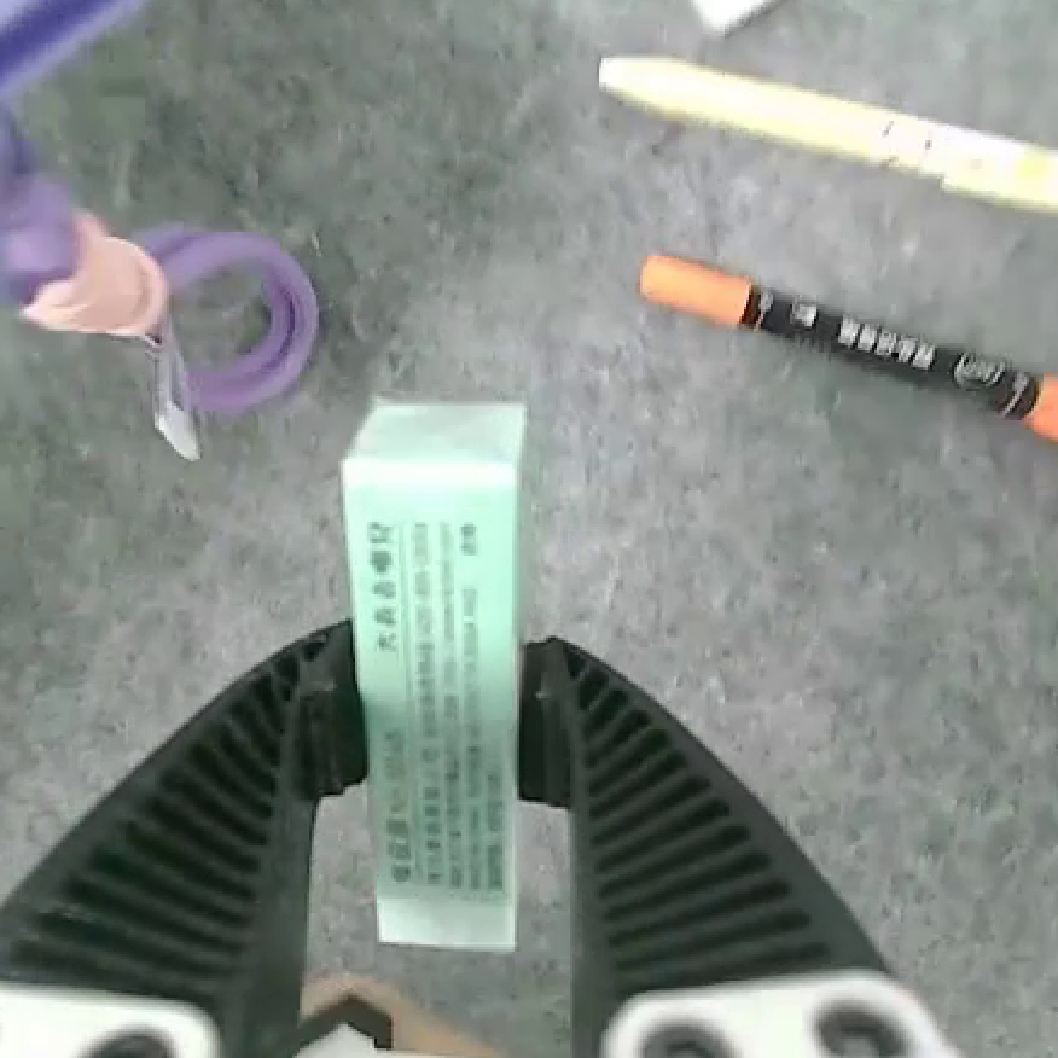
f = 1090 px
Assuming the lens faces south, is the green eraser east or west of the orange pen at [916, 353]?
East
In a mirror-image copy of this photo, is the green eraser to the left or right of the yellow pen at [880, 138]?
Right
